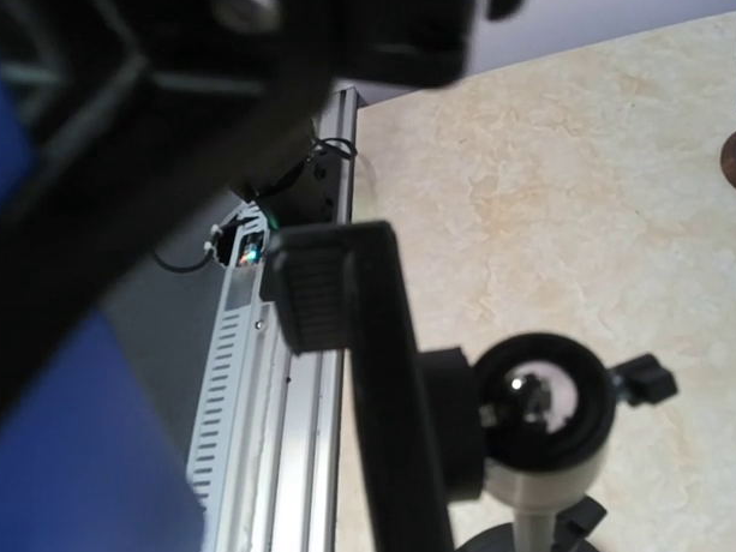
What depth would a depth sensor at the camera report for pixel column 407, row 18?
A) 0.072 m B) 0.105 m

A

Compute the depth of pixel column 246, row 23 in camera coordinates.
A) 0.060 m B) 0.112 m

A

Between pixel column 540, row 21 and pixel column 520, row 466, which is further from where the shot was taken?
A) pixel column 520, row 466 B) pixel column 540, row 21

B

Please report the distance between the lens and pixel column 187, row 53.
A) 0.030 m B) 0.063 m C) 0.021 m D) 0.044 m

B

